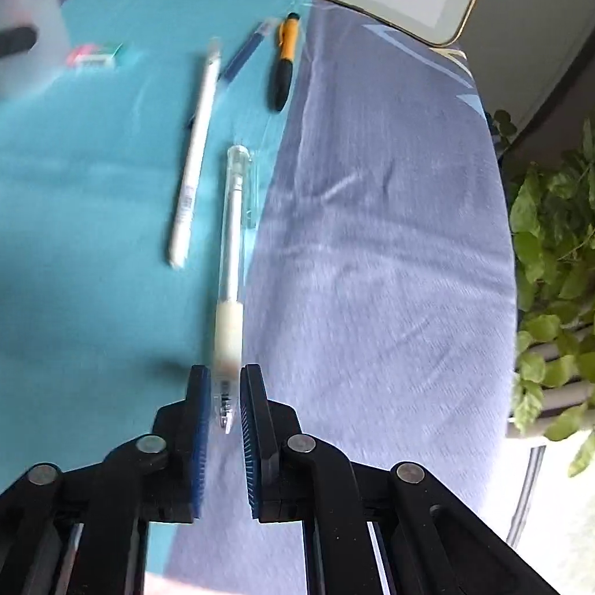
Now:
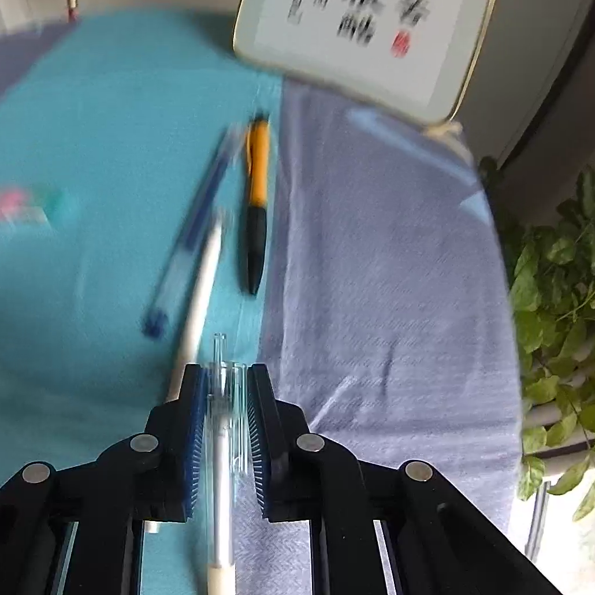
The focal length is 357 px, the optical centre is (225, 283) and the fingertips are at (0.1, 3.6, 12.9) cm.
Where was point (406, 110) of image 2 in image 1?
[416, 31]
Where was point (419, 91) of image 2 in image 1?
[427, 17]
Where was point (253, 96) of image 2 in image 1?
[288, 5]
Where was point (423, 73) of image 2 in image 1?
[430, 3]
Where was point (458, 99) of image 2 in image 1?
[459, 28]
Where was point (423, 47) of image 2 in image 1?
out of view
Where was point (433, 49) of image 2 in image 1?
out of view
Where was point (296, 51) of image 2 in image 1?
out of view
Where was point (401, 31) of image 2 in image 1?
out of view
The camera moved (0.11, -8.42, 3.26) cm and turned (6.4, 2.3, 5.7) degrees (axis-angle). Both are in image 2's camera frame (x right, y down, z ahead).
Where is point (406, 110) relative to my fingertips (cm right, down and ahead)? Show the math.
In image 1: (416, 31)
Lens distortion: too large to triangulate
Depth by eye ≈ 22.5 cm
Right of the camera ≈ 14.0 cm
Down from the camera ≈ -13.4 cm
From the fingertips = (right, down, depth) - fingertips = (14.0, -13.4, 22.5) - (0.1, 3.6, 12.9) = (13.9, -17.0, 9.6) cm
Would closing now pinch that exact spot? no
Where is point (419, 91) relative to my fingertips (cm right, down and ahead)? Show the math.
In image 1: (427, 17)
Lens distortion: too large to triangulate
Depth by eye ≈ 21.3 cm
Right of the camera ≈ 14.8 cm
Down from the camera ≈ -14.6 cm
From the fingertips = (right, down, depth) - fingertips = (14.8, -14.6, 21.3) - (0.1, 3.6, 12.9) = (14.7, -18.2, 8.4) cm
Would closing now pinch that exact spot? no
